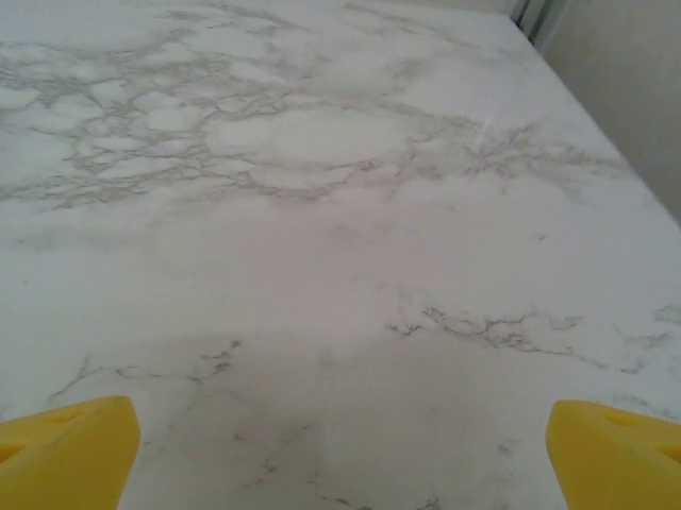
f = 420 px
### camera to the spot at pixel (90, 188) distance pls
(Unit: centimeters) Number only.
20.2

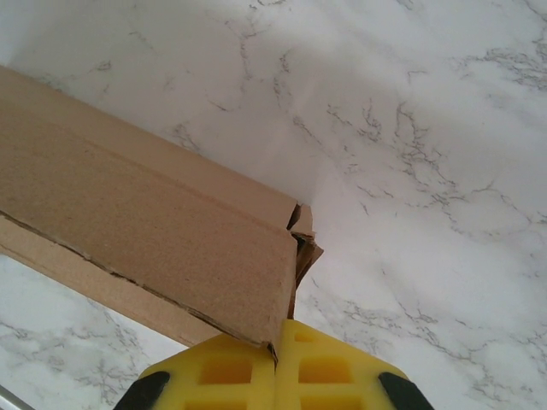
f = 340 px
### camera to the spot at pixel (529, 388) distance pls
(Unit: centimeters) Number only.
25.5

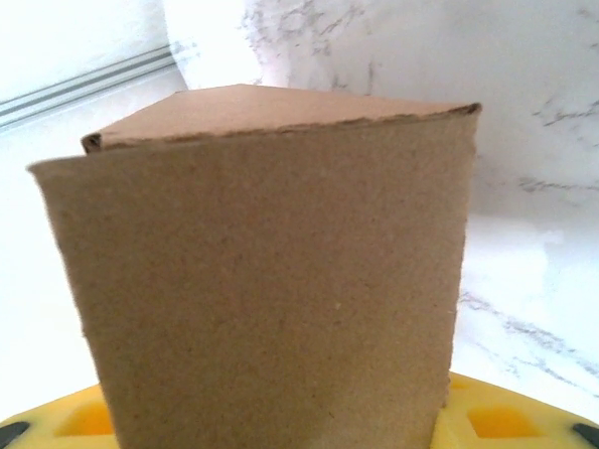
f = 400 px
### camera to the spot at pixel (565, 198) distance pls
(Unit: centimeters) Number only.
13.8

